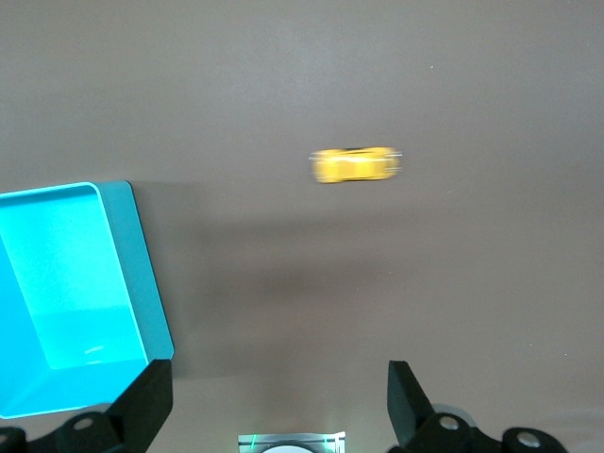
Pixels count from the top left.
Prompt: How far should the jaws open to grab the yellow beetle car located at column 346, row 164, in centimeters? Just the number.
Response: 4.6

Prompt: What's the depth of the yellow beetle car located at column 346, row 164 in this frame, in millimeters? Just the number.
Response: 542

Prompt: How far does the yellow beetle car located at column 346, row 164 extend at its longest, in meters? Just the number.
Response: 0.129

